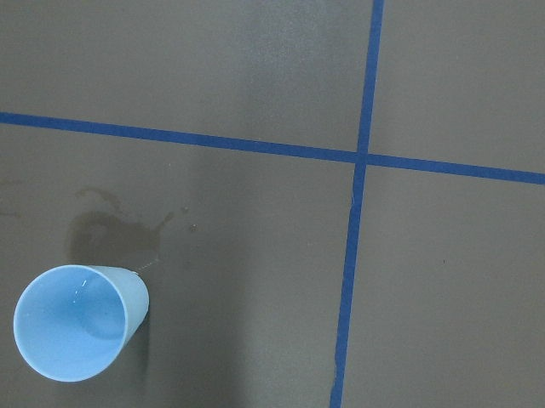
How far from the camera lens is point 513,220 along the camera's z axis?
0.351 meters

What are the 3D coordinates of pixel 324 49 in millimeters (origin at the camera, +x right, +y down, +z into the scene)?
(47, -139, 356)

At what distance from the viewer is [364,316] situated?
346mm

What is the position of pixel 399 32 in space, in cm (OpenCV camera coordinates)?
(11.6, -15.5, 35.7)

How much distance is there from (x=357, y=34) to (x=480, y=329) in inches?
11.28

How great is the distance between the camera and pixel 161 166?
349 millimetres

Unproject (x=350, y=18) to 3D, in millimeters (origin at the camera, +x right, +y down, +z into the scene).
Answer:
(71, -168, 357)

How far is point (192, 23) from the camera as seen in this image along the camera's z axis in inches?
13.99

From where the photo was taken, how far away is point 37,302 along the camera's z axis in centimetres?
27.8

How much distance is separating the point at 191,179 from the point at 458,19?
0.931ft

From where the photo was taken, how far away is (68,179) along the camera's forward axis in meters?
0.347

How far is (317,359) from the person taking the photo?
344mm

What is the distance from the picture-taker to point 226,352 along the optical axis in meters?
0.343

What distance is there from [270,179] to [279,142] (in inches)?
1.37

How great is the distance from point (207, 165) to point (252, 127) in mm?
52

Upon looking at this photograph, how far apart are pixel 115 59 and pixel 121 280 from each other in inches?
7.83

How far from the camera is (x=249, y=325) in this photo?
0.344 meters

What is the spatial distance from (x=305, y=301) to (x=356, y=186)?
0.111 metres
